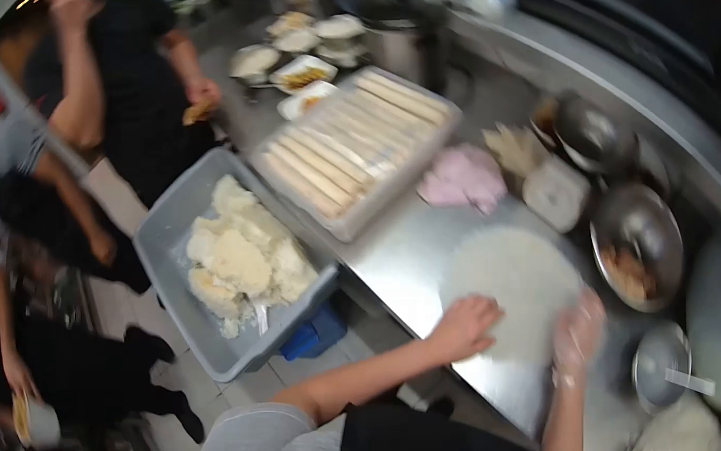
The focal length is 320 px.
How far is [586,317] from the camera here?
0.377 m

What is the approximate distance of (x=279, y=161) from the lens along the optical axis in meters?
0.581

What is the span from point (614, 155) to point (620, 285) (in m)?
0.220

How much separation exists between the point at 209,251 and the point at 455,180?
0.625 m

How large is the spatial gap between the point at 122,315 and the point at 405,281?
1874 mm

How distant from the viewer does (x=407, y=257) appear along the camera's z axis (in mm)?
567

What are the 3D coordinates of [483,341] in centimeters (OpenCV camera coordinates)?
(19.3, 18.2, 45.8)

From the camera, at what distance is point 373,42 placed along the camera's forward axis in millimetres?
686

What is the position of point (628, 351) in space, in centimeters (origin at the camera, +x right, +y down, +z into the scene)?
(47.2, 22.4, 39.0)

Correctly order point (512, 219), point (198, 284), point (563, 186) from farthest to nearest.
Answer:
point (198, 284)
point (512, 219)
point (563, 186)

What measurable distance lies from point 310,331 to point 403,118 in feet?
1.939

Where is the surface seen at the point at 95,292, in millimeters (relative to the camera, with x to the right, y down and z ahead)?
(-1788, 438, 1584)

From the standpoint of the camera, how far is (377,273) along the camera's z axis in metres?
0.571

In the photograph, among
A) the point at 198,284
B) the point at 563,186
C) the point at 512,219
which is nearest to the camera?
the point at 563,186

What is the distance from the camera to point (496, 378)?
0.447 m

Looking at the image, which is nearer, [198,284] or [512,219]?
[512,219]

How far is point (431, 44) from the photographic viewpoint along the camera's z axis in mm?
653

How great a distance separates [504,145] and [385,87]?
28.1cm

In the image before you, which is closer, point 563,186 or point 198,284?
point 563,186

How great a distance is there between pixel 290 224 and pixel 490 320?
1.989 feet

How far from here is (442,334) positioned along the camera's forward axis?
460mm

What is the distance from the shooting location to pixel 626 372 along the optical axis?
376mm
